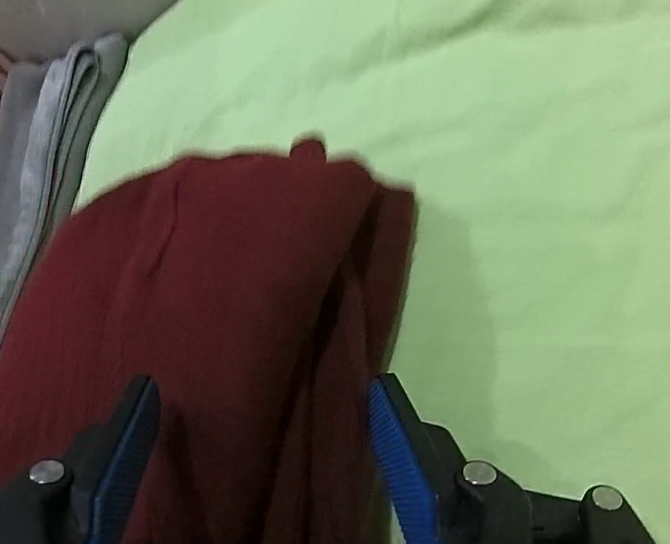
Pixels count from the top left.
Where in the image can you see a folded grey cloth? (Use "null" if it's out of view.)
(x=21, y=222)
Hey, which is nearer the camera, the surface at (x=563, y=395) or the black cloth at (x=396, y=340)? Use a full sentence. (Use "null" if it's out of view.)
null
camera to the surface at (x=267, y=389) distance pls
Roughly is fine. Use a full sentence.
From where the picture was taken, the surface at (x=267, y=389) is about 13 centimeters away.
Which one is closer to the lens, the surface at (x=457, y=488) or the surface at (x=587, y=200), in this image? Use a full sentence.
Of the surface at (x=457, y=488) and the surface at (x=587, y=200), the one in front from the camera's view is the surface at (x=457, y=488).
